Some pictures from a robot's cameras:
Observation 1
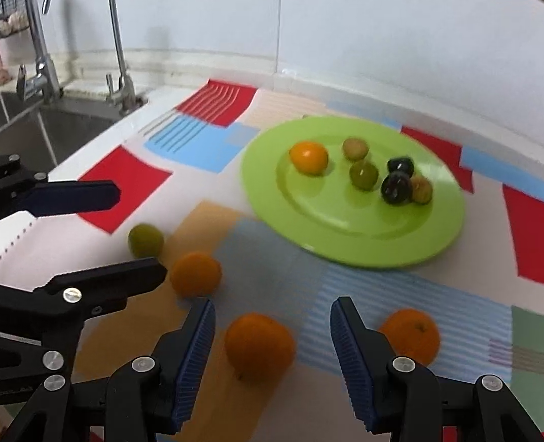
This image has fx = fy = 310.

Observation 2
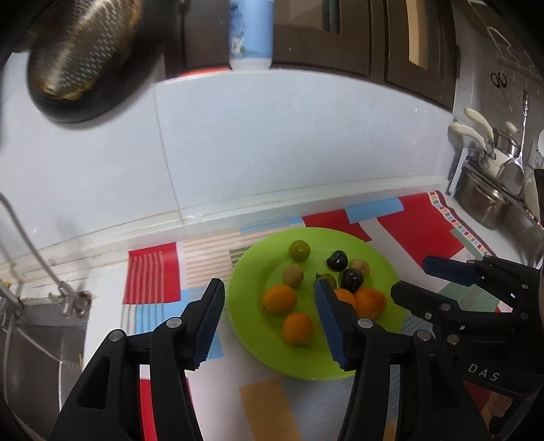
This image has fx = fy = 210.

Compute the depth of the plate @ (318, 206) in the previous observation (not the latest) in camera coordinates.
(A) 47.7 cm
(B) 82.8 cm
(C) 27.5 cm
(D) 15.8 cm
C
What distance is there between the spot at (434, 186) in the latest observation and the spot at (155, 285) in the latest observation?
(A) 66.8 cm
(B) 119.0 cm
A
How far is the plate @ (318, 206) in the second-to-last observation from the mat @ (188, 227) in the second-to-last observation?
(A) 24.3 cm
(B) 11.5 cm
B
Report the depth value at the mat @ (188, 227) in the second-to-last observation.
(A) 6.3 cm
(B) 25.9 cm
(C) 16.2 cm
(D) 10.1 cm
B
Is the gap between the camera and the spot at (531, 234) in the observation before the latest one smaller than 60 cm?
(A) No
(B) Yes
B
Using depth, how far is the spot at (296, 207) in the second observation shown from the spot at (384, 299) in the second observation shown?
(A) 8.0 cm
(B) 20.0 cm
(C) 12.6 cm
B
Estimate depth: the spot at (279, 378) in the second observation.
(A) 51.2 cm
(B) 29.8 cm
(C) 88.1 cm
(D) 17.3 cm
D
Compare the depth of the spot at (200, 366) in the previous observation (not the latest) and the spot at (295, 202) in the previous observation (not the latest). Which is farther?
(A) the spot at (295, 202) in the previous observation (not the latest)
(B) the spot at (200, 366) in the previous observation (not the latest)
A
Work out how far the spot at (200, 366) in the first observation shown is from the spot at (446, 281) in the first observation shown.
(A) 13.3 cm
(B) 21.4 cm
B
